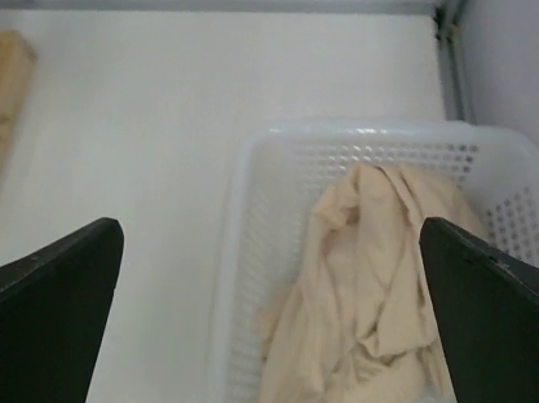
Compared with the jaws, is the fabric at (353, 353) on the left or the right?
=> right
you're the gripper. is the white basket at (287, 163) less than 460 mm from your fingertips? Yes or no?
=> yes
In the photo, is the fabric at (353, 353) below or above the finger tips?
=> below
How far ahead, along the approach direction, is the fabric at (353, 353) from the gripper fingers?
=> around 62 mm
